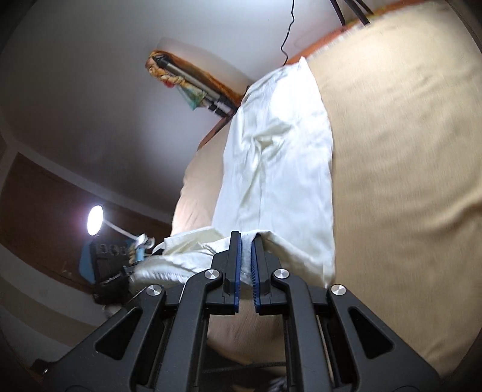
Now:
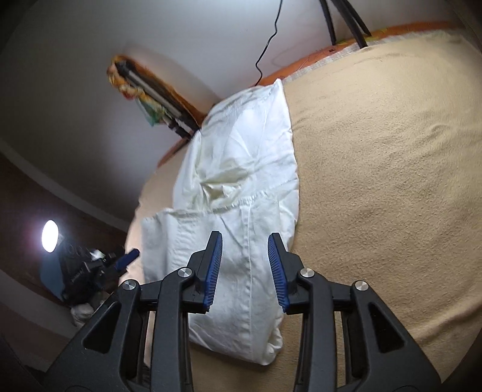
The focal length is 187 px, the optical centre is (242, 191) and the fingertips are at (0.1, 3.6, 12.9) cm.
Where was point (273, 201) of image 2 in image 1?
[314, 138]
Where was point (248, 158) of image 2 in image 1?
[289, 116]
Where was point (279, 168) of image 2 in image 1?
[314, 117]
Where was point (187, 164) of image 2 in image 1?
[234, 133]
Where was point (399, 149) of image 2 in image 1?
[400, 93]
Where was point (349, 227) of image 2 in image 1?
[373, 148]
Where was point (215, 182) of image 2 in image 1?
[265, 135]
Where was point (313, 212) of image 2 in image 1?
[345, 143]
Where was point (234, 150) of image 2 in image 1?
[276, 114]
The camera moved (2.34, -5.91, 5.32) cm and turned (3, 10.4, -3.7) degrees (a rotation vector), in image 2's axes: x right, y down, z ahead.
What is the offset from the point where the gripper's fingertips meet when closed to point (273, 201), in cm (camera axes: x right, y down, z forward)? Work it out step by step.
Match in image 1: (314, 138)
Lens distortion: too large to triangulate
Depth ≈ 18.1 cm
Right of the camera = (x − centre x) × depth ÷ focal length = (273 − 242) × 18.1 ÷ 187 = 3.0 cm
Down from the camera = (y − centre y) × depth ÷ focal length = (201 − 191) × 18.1 ÷ 187 = 1.0 cm
From the fingertips = (right, down, depth) − fingertips = (3.0, 1.0, 18.1) − (0.1, 3.6, 12.9) = (2.9, -2.6, 5.2) cm
Would the fingertips close on that exact spot? no
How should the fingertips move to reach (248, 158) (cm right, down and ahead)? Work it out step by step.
Match in image 1: (289, 116)
Lens distortion: too large to triangulate
Depth ≈ 24.6 cm
Right of the camera = (x − centre x) × depth ÷ focal length = (248 − 242) × 24.6 ÷ 187 = 0.8 cm
Down from the camera = (y − centre y) × depth ÷ focal length = (158 − 191) × 24.6 ÷ 187 = -4.3 cm
From the fingertips = (right, down, depth) − fingertips = (0.8, -4.3, 24.6) − (0.1, 3.6, 12.9) = (0.7, -7.9, 11.7) cm
Would the fingertips close on that exact spot? no
